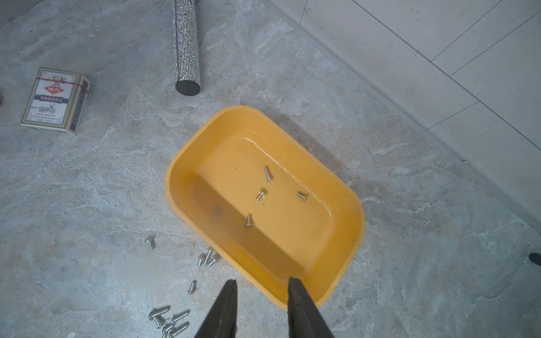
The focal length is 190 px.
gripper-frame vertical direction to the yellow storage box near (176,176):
down
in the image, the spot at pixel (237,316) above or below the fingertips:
below
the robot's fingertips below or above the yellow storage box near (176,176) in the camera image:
below
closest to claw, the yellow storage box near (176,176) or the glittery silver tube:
yellow storage box
